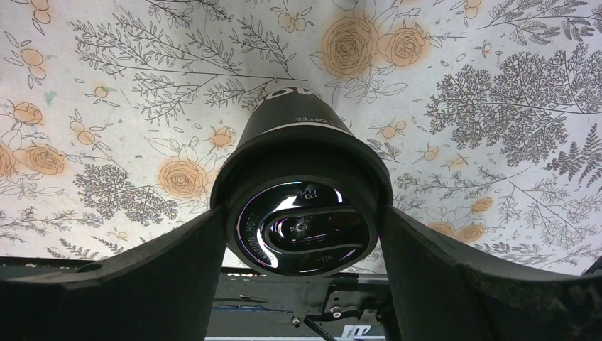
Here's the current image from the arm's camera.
Input: depth from camera for point (x=552, y=166)
Report lengths in centimeters. No need to be exact. Just the number.
Output: 29
Input: depth from camera for point (x=89, y=89)
Report lengths in centimeters. No need to be exact. Just the number.
Output: 22
Input: depth from camera for point (x=100, y=121)
Report lengths in centimeters. No need to be exact. Just the number.
Output: 23
Input: depth from camera for point (x=375, y=214)
Report lengths in centimeters. No need to be exact. Just the number.
Output: 14
Input: depth from camera for point (x=382, y=272)
Report lengths in centimeters. No need to be exact. Just the number.
Output: 36
Input: depth from camera for point (x=403, y=157)
Report lengths in centimeters. No need to be exact. Just the number.
Output: 27
Input: What's the depth of point (x=280, y=126) in this frame (centimeters)? No need to be exact. Just the number.
Output: 14
